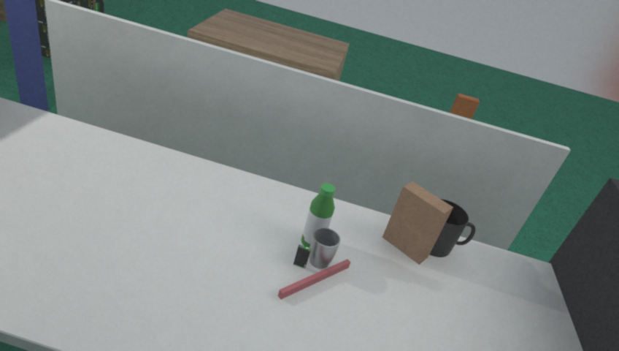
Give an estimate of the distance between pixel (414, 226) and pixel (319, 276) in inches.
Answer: 10.0 inches.
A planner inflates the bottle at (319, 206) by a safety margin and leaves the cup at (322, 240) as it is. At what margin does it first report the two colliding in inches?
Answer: 0.2 inches.
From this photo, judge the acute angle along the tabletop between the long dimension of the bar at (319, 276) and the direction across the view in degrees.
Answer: 38 degrees.
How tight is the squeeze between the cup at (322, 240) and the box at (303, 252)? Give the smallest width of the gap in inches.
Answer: 0.3 inches.
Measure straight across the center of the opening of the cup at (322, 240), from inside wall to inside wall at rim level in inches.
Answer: 2.1 inches.
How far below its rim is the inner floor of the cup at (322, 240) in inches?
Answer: 2.7 inches.
